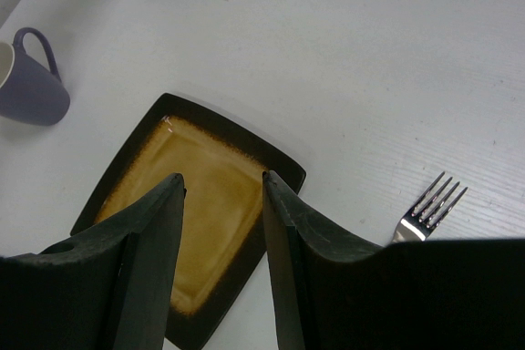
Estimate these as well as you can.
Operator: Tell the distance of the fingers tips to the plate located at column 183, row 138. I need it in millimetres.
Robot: 254 millimeters
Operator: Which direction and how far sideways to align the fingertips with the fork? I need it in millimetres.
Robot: 162 millimeters right
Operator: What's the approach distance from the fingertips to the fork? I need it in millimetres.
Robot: 56 millimeters
